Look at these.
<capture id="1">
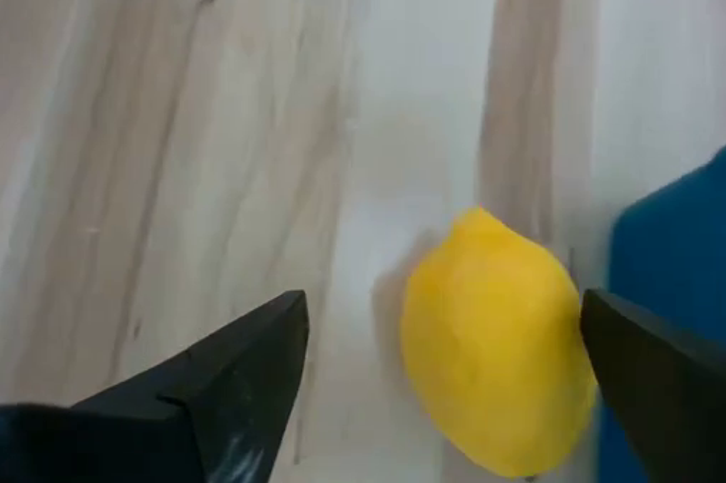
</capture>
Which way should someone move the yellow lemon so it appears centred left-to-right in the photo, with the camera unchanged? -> Left
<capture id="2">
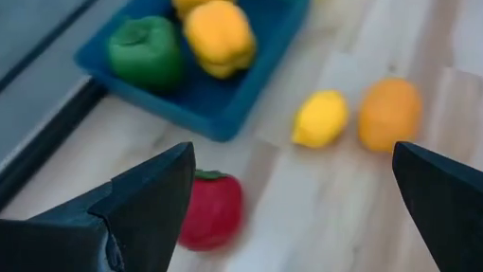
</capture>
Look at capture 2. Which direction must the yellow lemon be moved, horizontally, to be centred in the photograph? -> Left
